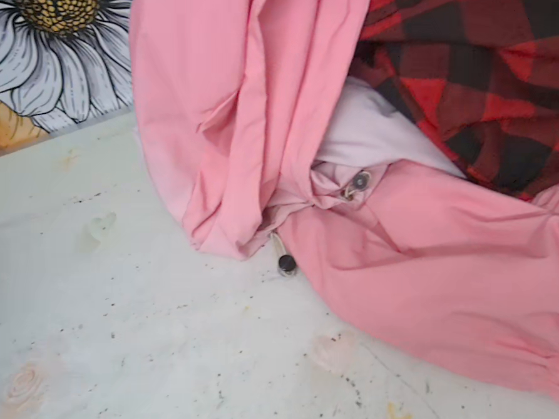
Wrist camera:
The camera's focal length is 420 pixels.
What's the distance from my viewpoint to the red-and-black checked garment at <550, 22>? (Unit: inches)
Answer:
10.1
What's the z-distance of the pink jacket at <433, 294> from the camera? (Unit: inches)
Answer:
9.7
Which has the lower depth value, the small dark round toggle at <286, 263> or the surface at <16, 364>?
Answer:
small dark round toggle at <286, 263>
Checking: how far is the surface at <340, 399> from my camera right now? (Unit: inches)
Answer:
11.3
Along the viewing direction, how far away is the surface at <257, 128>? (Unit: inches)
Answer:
13.1
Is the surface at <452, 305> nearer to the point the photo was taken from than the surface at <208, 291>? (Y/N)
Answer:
Y
